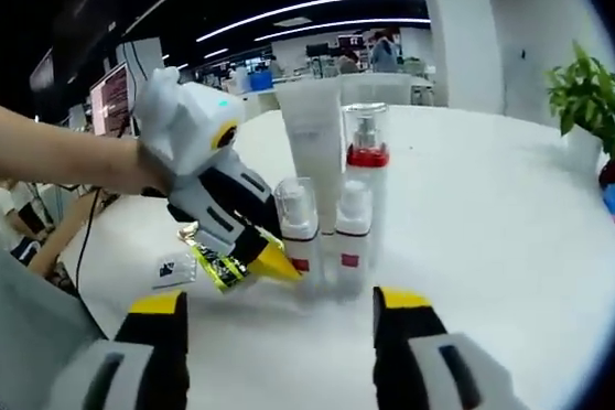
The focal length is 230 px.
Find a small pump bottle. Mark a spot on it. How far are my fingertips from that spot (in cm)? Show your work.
Where the fingertips would meet: at (298, 283), depth ≈ 12.8 cm
Small pump bottle: at (298, 214), depth ≈ 16.7 cm
Ahead = object depth - fingertip depth = 16.7 - 12.8 = 3.9 cm
Right of the fingertips ≈ 0.2 cm
Down from the fingertips ≈ -3.7 cm
Distance = √(ahead² + right² + down²) = √(3.9² + 0.2² + (-3.7)²) = 5.4 cm
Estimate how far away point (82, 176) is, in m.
0.168
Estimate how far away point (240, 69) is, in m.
2.845
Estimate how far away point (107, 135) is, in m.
0.627
